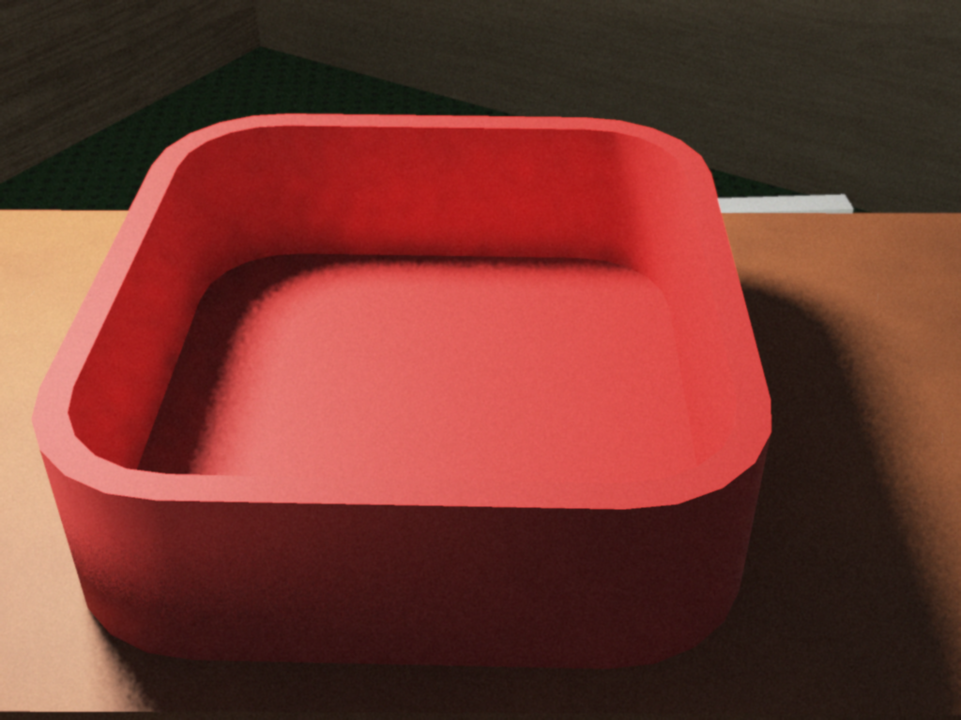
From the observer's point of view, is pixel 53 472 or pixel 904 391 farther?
pixel 904 391

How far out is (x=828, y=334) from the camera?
347 millimetres

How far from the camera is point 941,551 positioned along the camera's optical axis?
0.279 m

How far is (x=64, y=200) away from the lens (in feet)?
10.691

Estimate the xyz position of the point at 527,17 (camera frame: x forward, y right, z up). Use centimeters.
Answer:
(346.4, 13.8, 100.0)

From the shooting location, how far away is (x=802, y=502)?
0.291 meters

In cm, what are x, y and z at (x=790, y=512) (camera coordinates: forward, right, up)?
(28.9, 7.5, -3.7)

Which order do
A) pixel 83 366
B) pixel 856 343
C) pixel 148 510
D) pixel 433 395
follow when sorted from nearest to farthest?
pixel 148 510 → pixel 83 366 → pixel 433 395 → pixel 856 343

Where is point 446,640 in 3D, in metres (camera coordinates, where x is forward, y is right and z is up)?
(0.248, -0.007, -0.059)

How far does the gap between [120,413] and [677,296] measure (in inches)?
6.07

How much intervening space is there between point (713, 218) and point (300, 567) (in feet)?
0.467

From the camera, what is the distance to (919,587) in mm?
270

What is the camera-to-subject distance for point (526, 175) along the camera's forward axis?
35.6 centimetres

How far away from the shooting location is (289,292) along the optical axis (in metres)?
0.358

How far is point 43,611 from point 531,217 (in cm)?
18.1

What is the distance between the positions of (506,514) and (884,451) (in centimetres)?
12.9

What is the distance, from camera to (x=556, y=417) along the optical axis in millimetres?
312

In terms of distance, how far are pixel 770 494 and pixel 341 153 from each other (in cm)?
15.9

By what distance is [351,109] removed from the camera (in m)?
3.706

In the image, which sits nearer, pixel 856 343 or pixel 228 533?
pixel 228 533

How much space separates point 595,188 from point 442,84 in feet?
11.501

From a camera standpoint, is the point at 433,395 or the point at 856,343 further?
the point at 856,343

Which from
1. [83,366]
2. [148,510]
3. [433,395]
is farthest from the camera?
[433,395]
